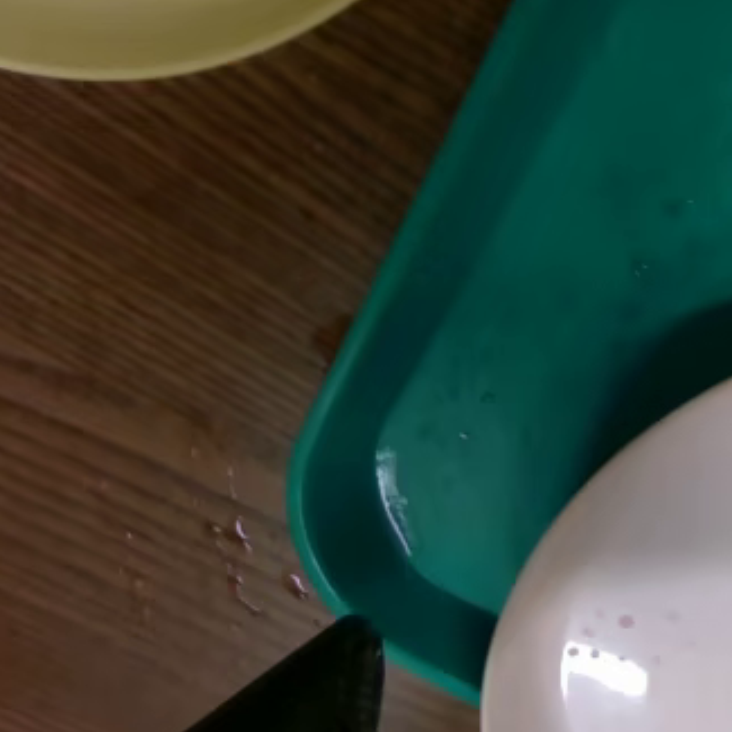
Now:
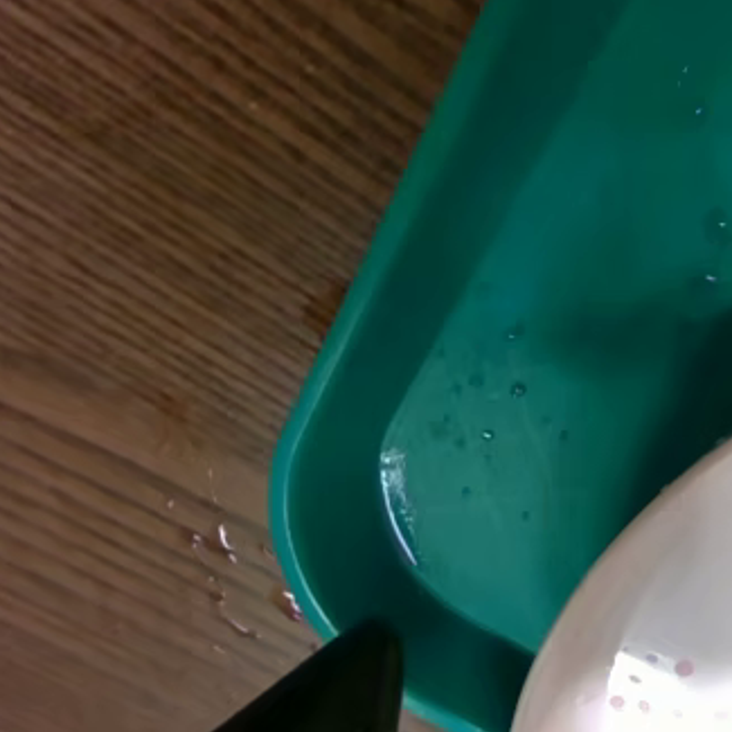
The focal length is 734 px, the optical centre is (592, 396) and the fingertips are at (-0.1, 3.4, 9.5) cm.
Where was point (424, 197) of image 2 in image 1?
[415, 244]
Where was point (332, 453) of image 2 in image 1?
[337, 455]
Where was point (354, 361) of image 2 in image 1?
[356, 378]
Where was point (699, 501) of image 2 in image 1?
[629, 476]
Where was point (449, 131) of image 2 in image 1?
[436, 194]
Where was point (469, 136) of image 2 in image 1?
[445, 203]
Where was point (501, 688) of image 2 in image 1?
[473, 644]
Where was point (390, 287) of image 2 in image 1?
[387, 317]
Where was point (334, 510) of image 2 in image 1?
[338, 501]
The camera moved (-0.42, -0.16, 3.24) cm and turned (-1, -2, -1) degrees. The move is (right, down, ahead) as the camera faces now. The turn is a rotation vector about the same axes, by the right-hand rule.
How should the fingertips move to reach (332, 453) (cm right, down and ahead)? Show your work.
Match in image 1: (337, 455)
Lens distortion: small
Corrected for the turn = (337, 455) rotated by (1, 2, 1) degrees = (365, 437)
Shift in x = 365 - 332 = 33 px
Pixels from centre = 365 - 592 = -227 px
Depth = (focal length * move right - pixels from centre * move ahead) / shift = (734 * (-0.42) - (-227) * 3.24) / 33 = (-308.28 - (-735.48)) / 33 = 427.2 / 33 = 12.9 cm
Right of the camera = (x - centre x) * depth / focal length = (332 - 592) * 12.9 / 734 = -4.6 cm
Down from the camera = (y - centre y) * depth / focal length = (453 - 396) * 12.9 / 734 = 1.0 cm
Offset = (right, down, depth) - fingertips = (-4.6, 1.0, 12.9) - (-0.1, 3.4, 9.5) = (-4.5, -2.4, 3.4) cm
Would the fingertips close on that exact spot? no
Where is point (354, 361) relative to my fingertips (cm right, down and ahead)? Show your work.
Match in image 1: (356, 378)
Lens distortion: small
Corrected for the turn = (356, 378) rotated by (1, 2, 1) degrees = (384, 362)
Shift in x = 384 - 354 = 30 px
Pixels from centre = 384 - 592 = -208 px
Depth = (focal length * move right - pixels from centre * move ahead) / shift = (734 * (-0.42) - (-208) * 3.24) / 30 = (-308.28 - (-673.92)) / 30 = 365.64 / 30 = 12.2 cm
Right of the camera = (x - centre x) * depth / focal length = (354 - 592) * 12.2 / 734 = -4.0 cm
Down from the camera = (y - centre y) * depth / focal length = (361 - 396) * 12.2 / 734 = -0.6 cm
Offset = (right, down, depth) - fingertips = (-4.0, -0.6, 12.2) - (-0.1, 3.4, 9.5) = (-3.9, -4.0, 2.7) cm
Would the fingertips close on that exact spot? no
